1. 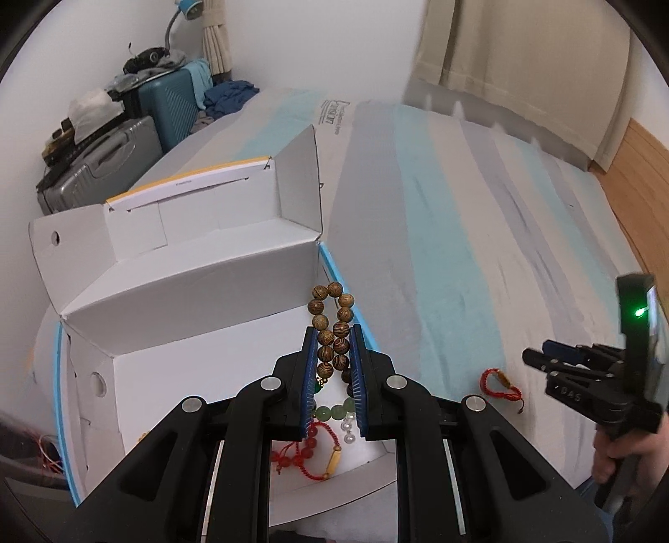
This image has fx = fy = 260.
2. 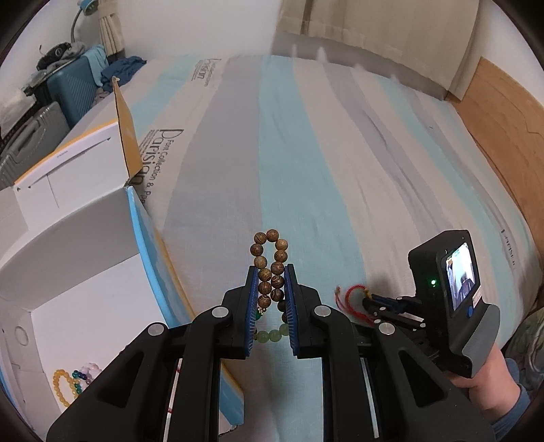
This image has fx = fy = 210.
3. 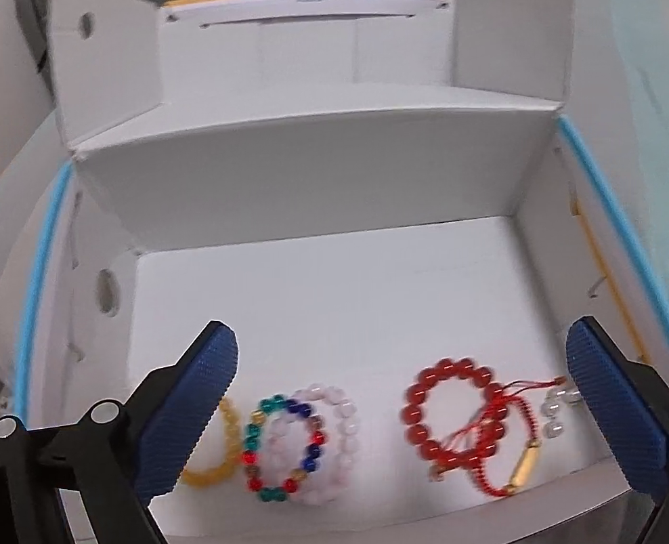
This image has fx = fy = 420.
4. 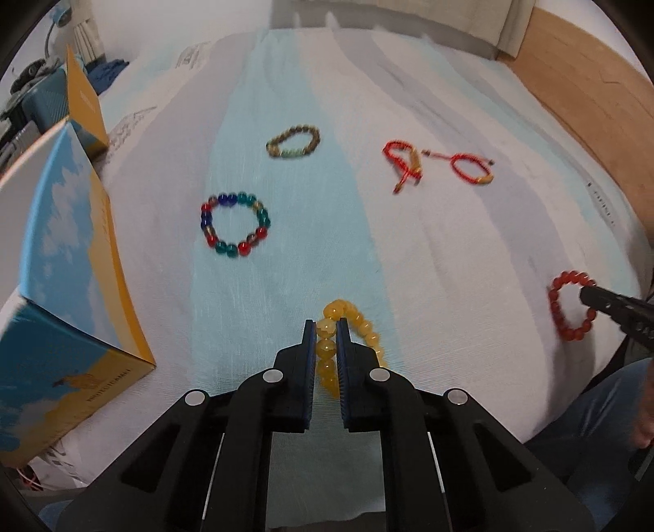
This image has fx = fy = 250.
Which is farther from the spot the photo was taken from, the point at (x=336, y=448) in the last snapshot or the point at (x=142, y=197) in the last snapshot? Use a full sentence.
From the camera's viewpoint, the farther of the point at (x=336, y=448) in the last snapshot and the point at (x=142, y=197) in the last snapshot is the point at (x=142, y=197) in the last snapshot.

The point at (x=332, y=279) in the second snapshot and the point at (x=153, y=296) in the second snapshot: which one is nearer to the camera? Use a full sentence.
In the comparison between the point at (x=332, y=279) in the second snapshot and the point at (x=153, y=296) in the second snapshot, the closer to the camera is the point at (x=153, y=296) in the second snapshot.

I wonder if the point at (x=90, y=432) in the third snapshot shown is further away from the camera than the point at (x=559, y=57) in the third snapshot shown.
No.

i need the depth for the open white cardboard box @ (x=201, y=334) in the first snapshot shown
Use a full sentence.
The open white cardboard box @ (x=201, y=334) in the first snapshot shown appears at a camera distance of 12.0 inches.

